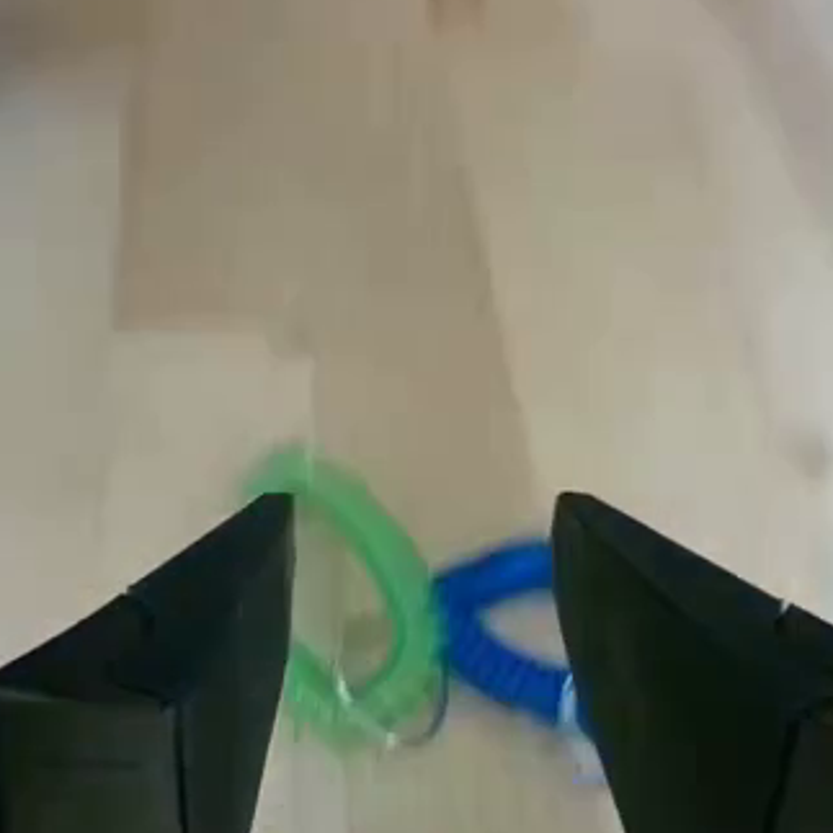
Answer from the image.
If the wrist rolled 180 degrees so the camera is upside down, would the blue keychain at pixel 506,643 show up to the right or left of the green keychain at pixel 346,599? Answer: left
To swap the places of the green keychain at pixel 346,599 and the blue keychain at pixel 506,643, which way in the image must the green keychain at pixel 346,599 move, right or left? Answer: right
